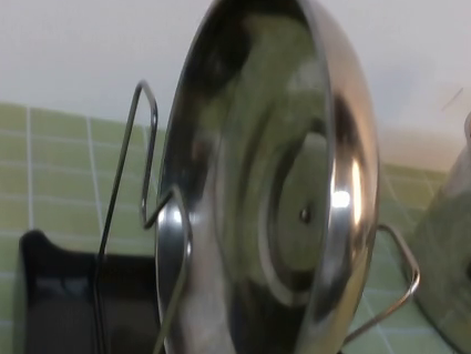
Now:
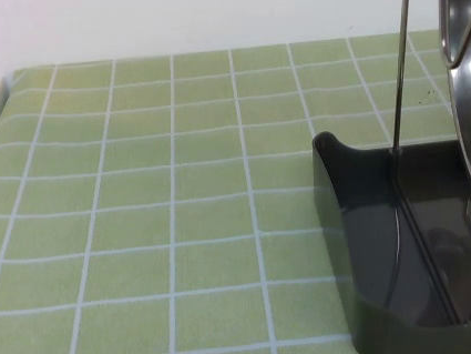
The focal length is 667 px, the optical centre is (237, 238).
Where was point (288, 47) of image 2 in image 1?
[28, 111]
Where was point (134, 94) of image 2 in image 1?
out of view
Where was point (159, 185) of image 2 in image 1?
out of view
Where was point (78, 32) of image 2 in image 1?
out of view
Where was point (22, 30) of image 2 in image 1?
out of view
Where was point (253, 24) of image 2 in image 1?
out of view
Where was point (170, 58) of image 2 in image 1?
out of view
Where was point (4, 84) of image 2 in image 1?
out of view
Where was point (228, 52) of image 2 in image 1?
out of view
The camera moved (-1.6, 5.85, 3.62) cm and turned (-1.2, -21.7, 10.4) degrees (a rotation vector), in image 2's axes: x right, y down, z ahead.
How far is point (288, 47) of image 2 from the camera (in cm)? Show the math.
Match in image 1: (28, 111)
Lens distortion: small
Without the rotation = (28, 111) rotated by (1.2, 21.7, -10.4) degrees = (266, 119)
Parallax in y = 119 - 47 = 72 px
Pixels from centre = 119 - 238 = -119 px
Depth = (focal length * move down - pixels from centre * move ahead) / parallax = (667 * 5.85 - (-119) * 3.62) / 72 = (3901.95 - (-430.78)) / 72 = 4332.73 / 72 = 60.2 cm
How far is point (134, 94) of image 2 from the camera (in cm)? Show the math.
Match in image 1: out of view, so can't triangulate
Depth ~ 55.7 cm
